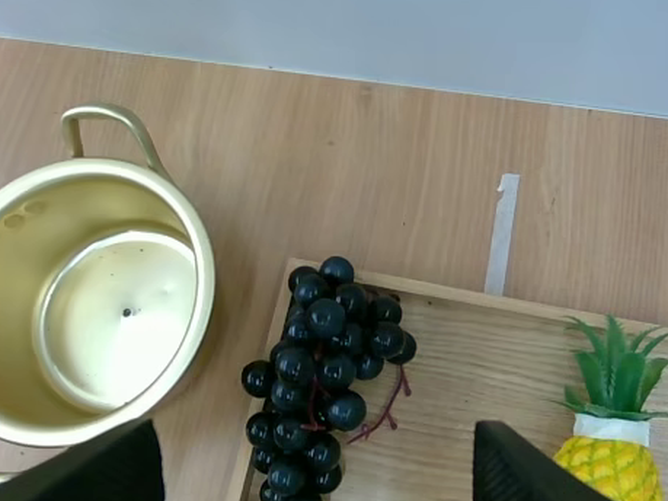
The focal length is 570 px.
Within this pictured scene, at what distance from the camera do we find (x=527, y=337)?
0.338m

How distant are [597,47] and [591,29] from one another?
0.015m

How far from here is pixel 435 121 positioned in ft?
1.336

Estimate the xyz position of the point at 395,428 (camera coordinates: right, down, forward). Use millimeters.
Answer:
(37, 108, 332)

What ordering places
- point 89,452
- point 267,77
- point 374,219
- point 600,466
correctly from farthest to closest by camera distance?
point 267,77 > point 374,219 > point 600,466 > point 89,452

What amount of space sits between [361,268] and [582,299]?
14.5cm

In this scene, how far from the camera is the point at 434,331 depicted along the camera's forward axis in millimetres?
349

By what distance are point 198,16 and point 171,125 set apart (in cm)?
8.1

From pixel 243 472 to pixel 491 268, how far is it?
19.9 centimetres

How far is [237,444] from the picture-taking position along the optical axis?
355 mm

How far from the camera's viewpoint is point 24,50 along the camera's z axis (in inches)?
19.16

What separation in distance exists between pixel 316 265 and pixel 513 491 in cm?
28.0

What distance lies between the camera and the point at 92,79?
467 millimetres

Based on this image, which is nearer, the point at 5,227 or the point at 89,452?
the point at 89,452

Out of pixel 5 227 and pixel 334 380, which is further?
pixel 5 227

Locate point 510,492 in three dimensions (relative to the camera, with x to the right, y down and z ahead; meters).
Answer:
(0.029, 0.040, 0.088)

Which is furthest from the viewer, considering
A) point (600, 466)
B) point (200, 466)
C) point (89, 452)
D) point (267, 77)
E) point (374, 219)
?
point (267, 77)

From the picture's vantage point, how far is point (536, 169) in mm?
383

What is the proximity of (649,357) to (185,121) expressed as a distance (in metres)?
0.362

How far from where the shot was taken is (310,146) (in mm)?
417

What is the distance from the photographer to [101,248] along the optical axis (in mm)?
409

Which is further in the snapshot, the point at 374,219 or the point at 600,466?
the point at 374,219

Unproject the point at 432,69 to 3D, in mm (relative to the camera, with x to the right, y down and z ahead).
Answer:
(70, -126, 398)
